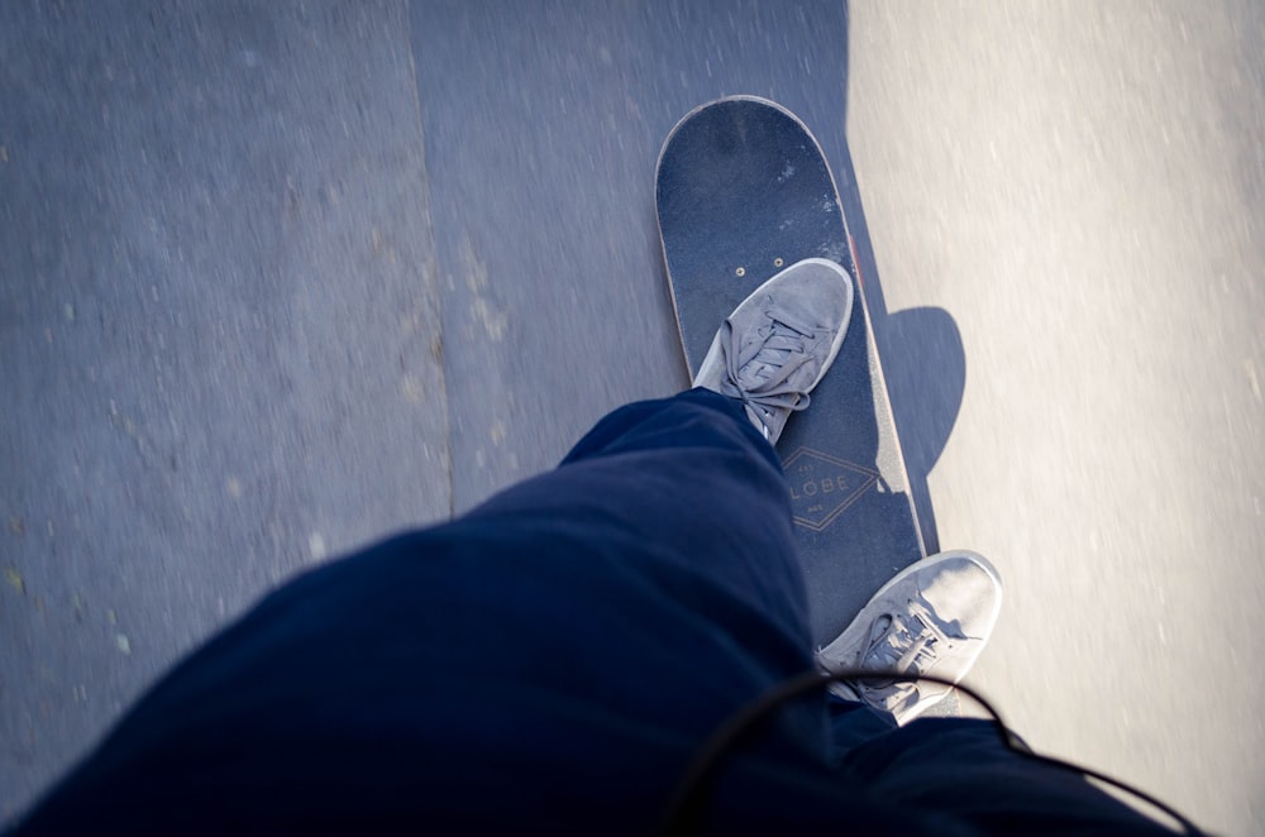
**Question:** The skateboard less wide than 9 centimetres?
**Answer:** No.

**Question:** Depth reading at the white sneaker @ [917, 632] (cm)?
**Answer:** Estimated at 93.6 centimetres.

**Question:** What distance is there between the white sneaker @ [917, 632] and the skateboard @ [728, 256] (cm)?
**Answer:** roughly 45.5 centimetres

